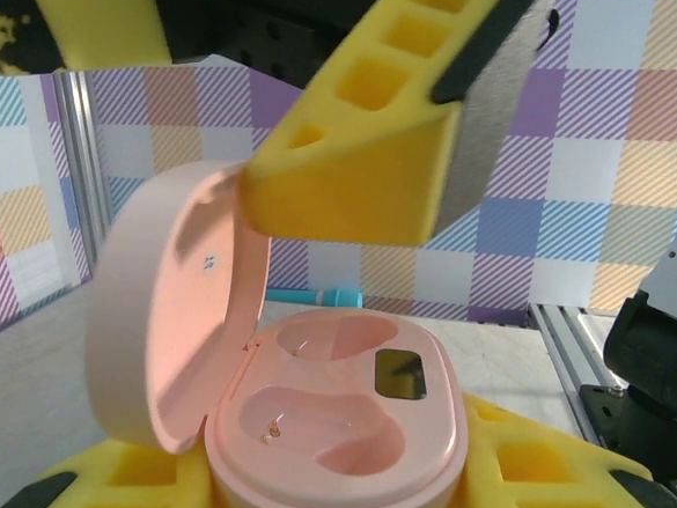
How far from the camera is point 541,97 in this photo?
2.003 ft

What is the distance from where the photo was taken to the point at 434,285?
72.5 cm

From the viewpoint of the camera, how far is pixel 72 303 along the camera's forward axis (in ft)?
2.234

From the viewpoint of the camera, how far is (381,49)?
0.077m

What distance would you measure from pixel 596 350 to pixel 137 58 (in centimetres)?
61.0

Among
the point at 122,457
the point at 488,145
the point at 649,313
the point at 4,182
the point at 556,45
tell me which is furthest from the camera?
the point at 4,182

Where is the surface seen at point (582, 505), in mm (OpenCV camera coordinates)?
(30, 31, 56)

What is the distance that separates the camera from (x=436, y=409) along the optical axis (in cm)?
6.9

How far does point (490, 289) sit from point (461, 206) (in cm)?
65.1

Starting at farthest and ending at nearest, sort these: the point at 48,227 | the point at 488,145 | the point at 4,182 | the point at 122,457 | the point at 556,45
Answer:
1. the point at 48,227
2. the point at 4,182
3. the point at 556,45
4. the point at 488,145
5. the point at 122,457

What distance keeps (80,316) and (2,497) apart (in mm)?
317

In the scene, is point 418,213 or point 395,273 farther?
point 395,273

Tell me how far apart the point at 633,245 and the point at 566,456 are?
705mm

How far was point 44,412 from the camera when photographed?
453 millimetres

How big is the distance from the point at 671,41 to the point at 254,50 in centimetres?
62.8

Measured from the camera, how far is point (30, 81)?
66.0 cm

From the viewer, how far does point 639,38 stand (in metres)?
0.568

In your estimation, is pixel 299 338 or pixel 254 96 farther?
pixel 254 96

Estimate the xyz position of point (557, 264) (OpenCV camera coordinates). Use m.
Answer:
(0.327, 0.016, 0.678)

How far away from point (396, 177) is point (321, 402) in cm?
3.8

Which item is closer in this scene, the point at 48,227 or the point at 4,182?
the point at 4,182

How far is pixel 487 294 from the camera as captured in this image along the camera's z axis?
71.2cm

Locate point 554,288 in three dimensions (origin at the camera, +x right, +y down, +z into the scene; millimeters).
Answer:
(329, 53, 690)
